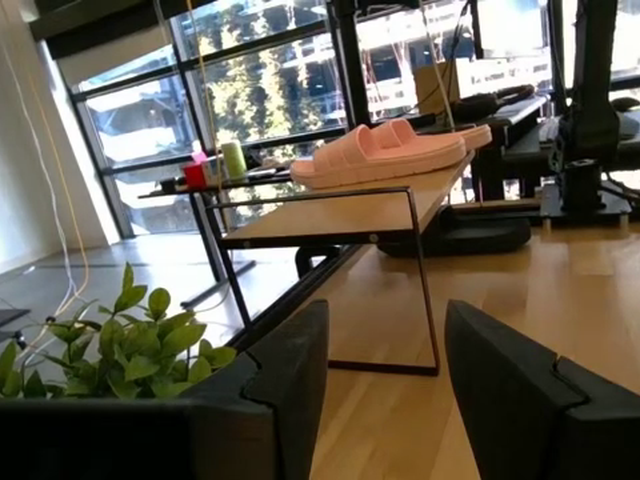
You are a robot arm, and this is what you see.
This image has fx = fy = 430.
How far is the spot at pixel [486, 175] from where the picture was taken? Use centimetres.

The depth is 104.2 centimetres.

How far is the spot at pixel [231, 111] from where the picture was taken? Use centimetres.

The depth is 349.4 centimetres.

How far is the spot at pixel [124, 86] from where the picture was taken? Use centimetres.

The depth is 383.2 centimetres.

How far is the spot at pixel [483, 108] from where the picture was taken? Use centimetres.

The depth is 102.9 centimetres.

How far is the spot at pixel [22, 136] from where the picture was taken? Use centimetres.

The depth is 384.2 centimetres.

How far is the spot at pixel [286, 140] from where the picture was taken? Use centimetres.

The depth is 336.6 centimetres.

